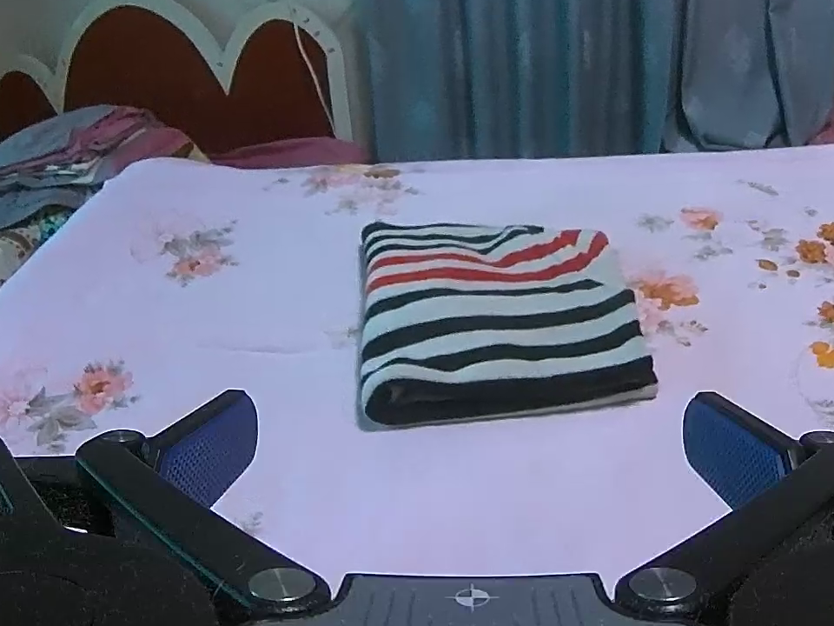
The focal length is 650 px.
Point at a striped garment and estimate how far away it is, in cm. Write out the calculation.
Position in the image: (503, 325)
Endpoints: (359, 326), (639, 326)
Span in the image = 639 - 359 = 280 px
Real span ≈ 22.4 cm
Depth = focal length · real span / span in the image = 650 · 22.4 / 280 = 52.0 cm
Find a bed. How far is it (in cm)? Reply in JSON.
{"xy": [317, 474], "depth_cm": 41.4}
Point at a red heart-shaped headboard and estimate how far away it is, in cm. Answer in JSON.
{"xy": [168, 73], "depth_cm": 187.8}
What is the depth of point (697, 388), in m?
0.477
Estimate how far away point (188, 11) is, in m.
1.828
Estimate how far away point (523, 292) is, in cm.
54.3
